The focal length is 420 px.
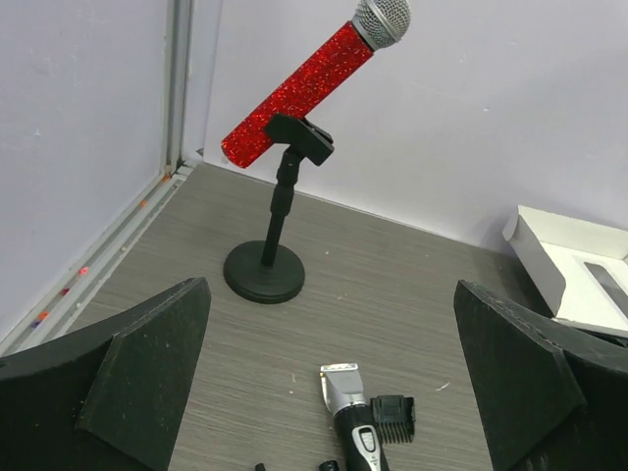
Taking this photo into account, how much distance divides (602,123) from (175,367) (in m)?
0.751

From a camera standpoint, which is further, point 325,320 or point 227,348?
point 325,320

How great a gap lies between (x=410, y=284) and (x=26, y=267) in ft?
1.613

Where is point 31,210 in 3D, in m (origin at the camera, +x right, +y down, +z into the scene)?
(-0.292, -0.026, 0.454)

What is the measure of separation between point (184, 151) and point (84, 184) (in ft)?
0.868

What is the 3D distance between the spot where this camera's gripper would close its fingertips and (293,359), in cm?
36.4

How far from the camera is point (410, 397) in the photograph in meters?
0.460

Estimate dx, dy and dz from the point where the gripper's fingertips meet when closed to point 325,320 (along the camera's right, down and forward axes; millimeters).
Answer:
(10, 91, 399)

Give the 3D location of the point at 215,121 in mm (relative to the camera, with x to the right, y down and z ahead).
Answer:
(-171, -199, 748)

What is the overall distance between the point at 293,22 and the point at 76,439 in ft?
2.178

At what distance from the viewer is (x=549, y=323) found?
0.096 metres

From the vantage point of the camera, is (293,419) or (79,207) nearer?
(293,419)

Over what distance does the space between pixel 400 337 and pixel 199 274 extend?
0.275 meters

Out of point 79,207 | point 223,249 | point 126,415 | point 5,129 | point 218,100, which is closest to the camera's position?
point 126,415

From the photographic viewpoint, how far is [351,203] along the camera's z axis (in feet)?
2.556

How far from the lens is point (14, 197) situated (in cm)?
42.3

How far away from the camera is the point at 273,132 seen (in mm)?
439

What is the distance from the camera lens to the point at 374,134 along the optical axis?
709 mm

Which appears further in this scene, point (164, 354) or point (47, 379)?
point (164, 354)

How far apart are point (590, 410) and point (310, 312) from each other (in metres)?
0.492

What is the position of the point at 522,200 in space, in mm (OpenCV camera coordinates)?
(373, -62, 735)

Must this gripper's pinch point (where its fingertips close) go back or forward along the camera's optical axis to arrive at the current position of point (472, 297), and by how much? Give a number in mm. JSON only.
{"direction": "back", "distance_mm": 21}

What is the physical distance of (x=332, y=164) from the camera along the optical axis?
0.751 metres

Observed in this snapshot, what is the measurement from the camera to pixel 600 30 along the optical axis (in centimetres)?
57.3

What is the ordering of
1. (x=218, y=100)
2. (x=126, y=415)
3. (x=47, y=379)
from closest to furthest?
(x=47, y=379) → (x=126, y=415) → (x=218, y=100)

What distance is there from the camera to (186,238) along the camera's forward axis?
1.977ft

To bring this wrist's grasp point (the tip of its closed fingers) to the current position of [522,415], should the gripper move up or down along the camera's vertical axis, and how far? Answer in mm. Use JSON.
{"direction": "down", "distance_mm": 23}
